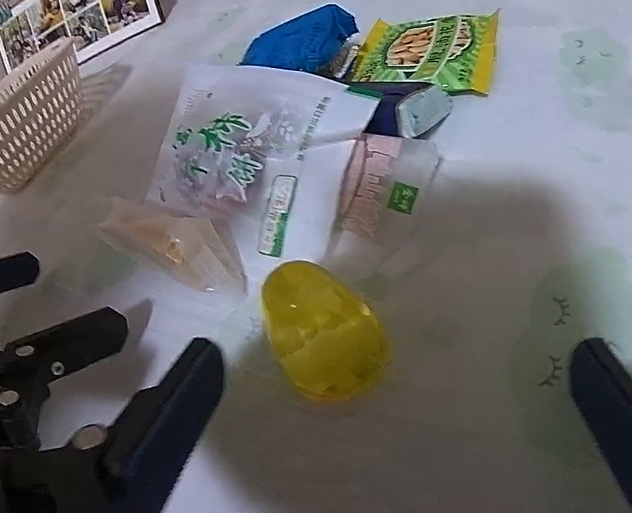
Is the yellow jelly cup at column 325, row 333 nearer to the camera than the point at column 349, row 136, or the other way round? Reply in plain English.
the yellow jelly cup at column 325, row 333
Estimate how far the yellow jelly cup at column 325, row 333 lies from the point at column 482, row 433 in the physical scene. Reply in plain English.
54 mm or so.
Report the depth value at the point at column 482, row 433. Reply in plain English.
Close to 114 mm.
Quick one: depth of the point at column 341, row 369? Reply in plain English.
It's about 129 mm away.
